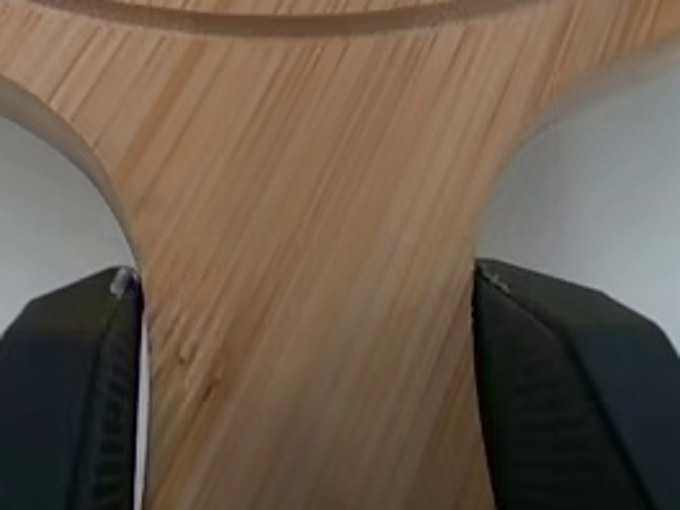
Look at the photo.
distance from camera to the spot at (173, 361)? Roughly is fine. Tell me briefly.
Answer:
The distance from the camera to the spot at (173, 361) is 9 cm.
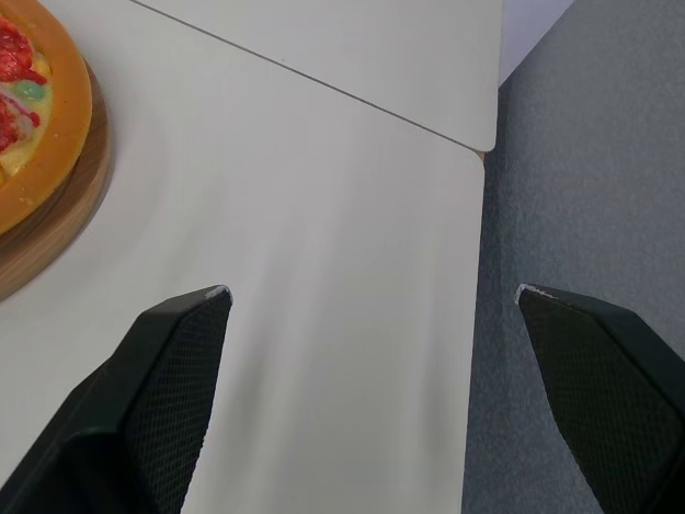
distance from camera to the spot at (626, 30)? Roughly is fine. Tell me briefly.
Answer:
The distance from the camera to the spot at (626, 30) is 29 cm.
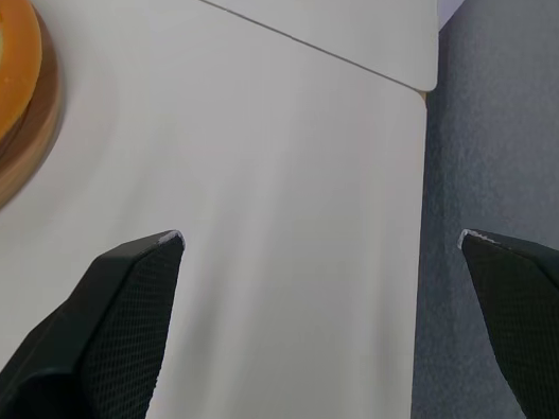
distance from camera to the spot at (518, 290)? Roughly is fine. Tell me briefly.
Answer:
The distance from the camera to the spot at (518, 290) is 8 cm.
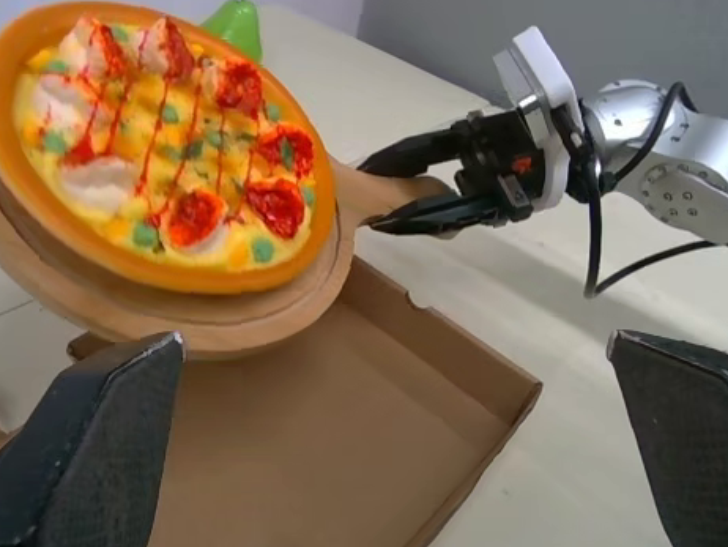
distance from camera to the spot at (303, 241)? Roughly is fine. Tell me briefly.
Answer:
The distance from the camera to the spot at (303, 241) is 30 cm.
